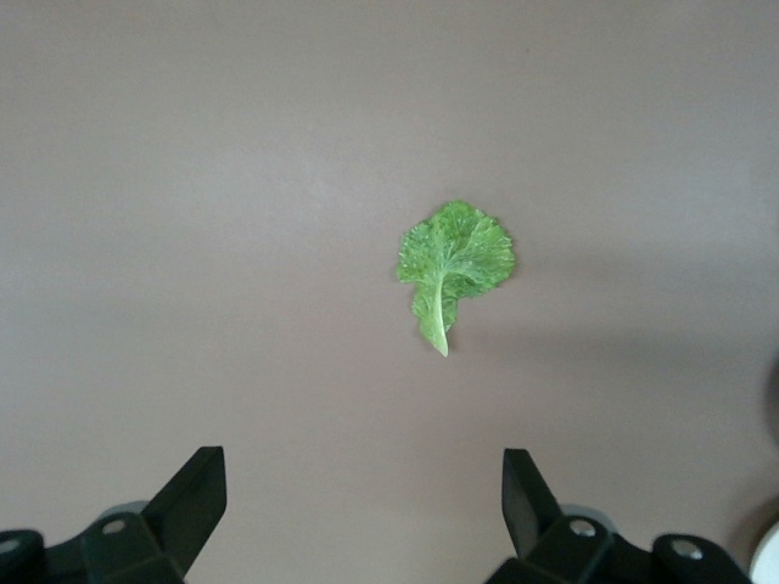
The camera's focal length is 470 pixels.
Pointing the fingers straight at the crinkled green lettuce calls for a shift of 7.9 centimetres right and 7.7 centimetres up.
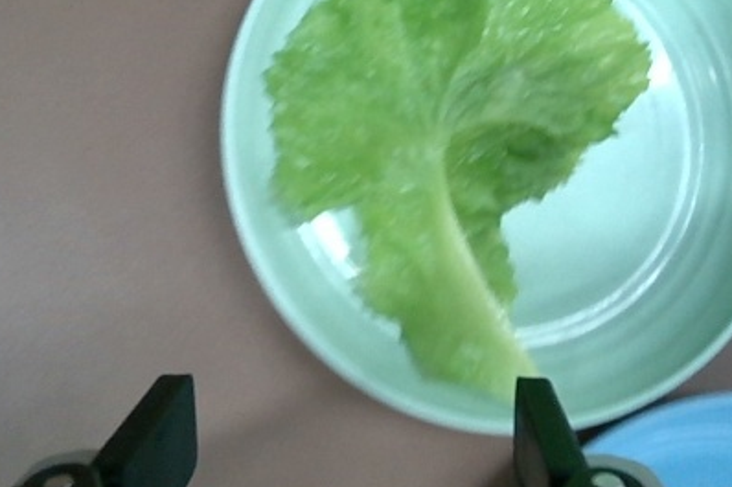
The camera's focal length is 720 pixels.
Pointing the fingers straight at the lettuce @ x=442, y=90 calls for a shift of 2.5 centimetres right and 7.9 centimetres up.
